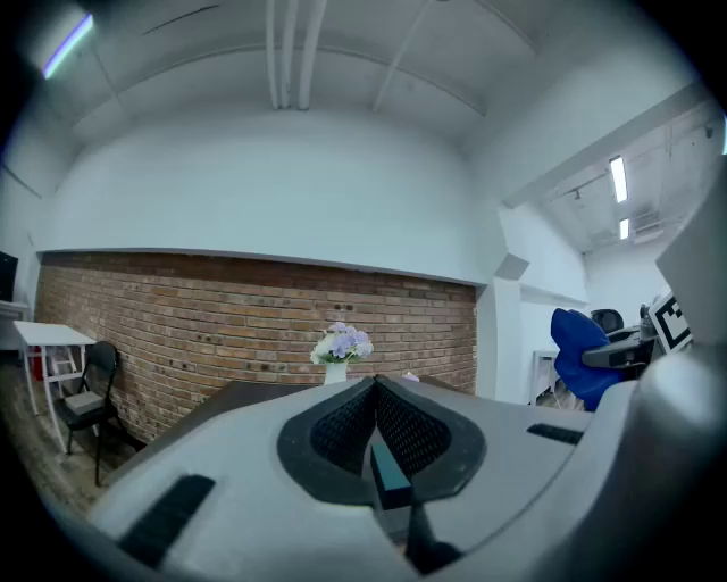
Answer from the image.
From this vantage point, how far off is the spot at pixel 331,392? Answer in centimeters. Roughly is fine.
9 cm
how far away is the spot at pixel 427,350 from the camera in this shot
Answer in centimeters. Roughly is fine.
108 cm
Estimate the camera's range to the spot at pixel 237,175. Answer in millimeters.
751 mm
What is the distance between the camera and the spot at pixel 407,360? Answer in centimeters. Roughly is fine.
103 cm
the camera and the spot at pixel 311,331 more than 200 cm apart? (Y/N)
N
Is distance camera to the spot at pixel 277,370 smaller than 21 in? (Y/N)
N
